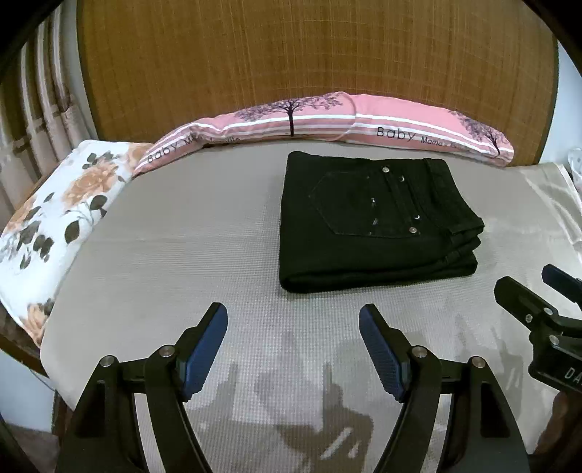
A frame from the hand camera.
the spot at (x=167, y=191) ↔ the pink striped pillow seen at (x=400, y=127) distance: 51.9 centimetres
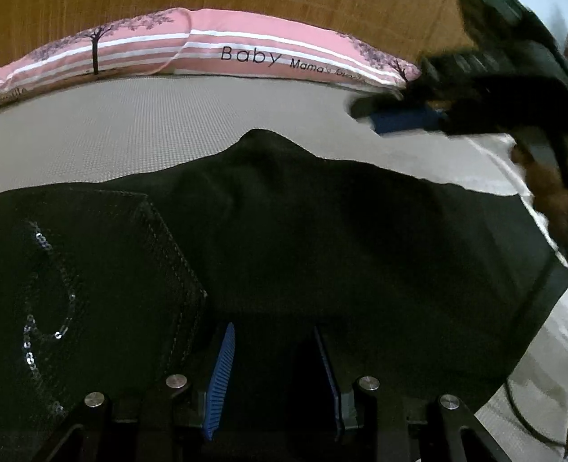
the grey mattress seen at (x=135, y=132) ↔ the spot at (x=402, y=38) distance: 71.1 centimetres
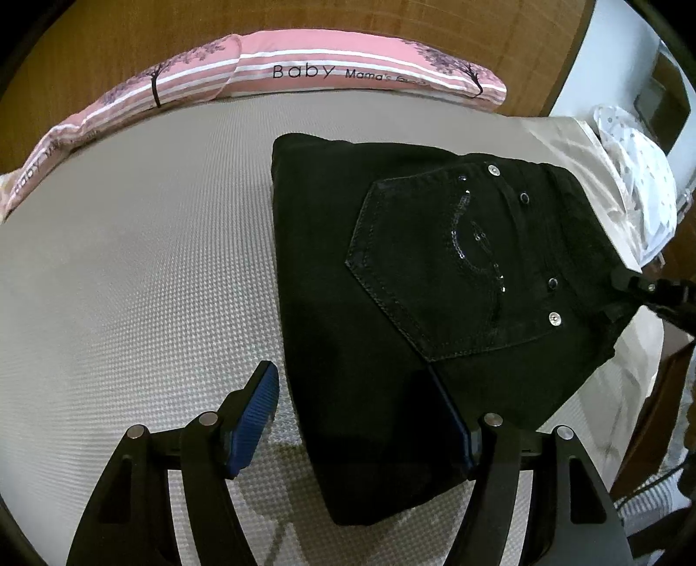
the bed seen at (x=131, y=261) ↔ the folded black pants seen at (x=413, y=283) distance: 20.3 centimetres
